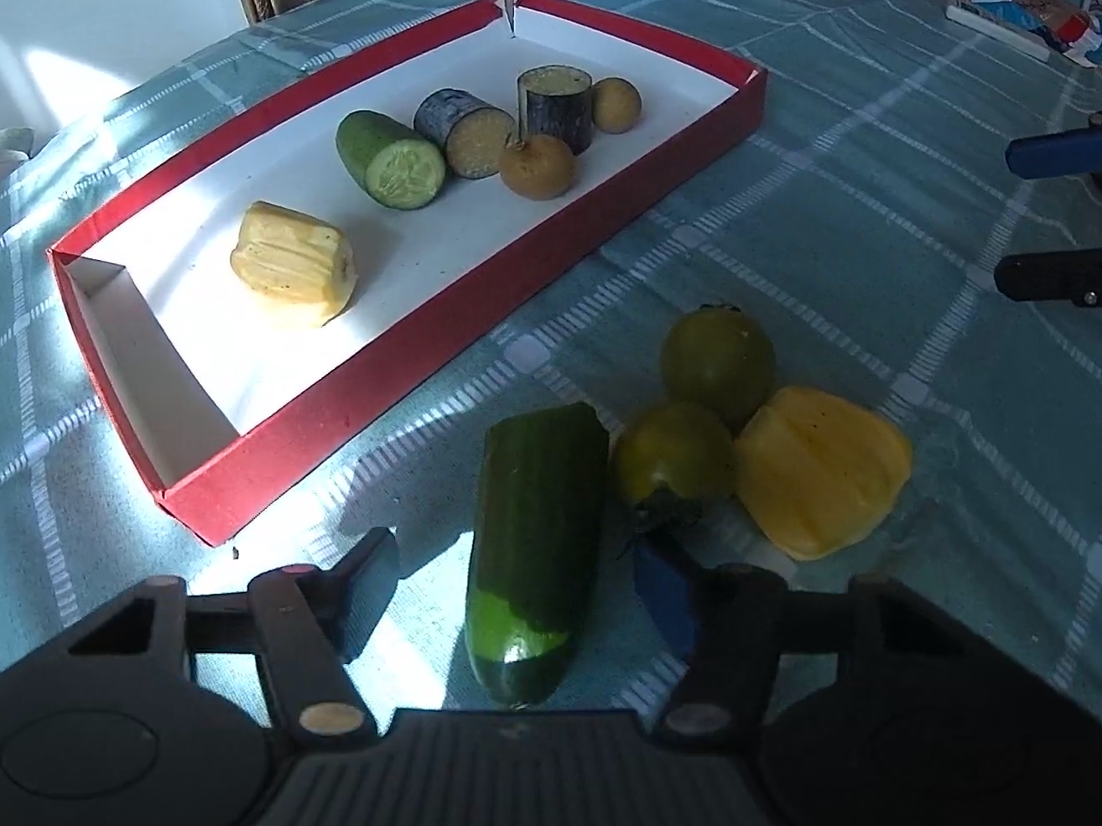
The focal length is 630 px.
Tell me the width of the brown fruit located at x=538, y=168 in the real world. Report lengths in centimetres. 3 centimetres
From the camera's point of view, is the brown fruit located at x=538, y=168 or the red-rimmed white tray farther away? the brown fruit
